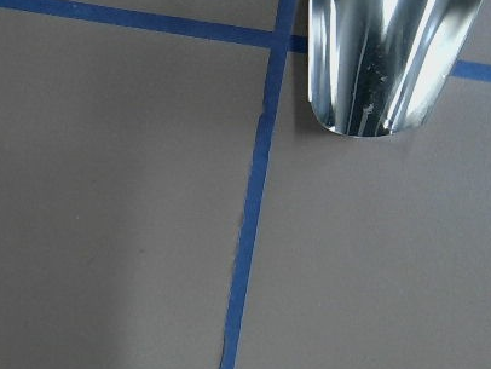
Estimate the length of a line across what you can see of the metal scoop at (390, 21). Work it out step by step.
Actual size ≈ 8.7 cm
Endpoints: (309, 20), (470, 23)
Size in the image = √((470 − 309)² + (23 − 20)²) = 161 px
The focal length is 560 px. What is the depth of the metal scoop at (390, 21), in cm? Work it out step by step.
Distance from the camera = focal length × actual size ÷ size in the image = 560 × 8.7 ÷ 161 = 30.3 cm
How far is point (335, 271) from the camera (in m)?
0.342
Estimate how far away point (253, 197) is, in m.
0.342
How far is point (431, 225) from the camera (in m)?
0.340
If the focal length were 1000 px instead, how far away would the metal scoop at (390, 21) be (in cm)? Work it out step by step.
Distance from the camera = focal length × actual size ÷ size in the image = 1000 × 8.7 ÷ 161 = 54.0 cm
